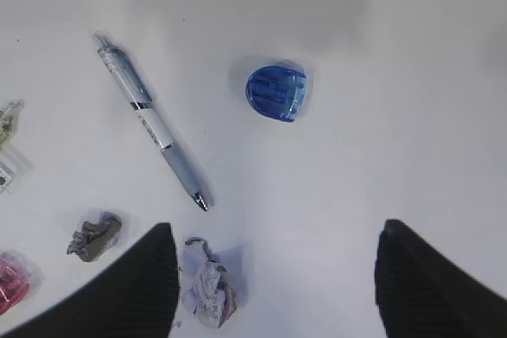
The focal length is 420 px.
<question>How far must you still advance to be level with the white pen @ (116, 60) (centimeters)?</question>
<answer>20.4 cm.</answer>
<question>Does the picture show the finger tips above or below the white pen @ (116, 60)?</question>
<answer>Below.</answer>
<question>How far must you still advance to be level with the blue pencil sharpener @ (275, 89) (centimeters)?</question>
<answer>18.6 cm.</answer>
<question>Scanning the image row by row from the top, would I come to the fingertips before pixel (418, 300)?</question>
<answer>Yes.</answer>
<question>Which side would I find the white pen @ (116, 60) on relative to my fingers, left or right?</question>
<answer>Left.</answer>
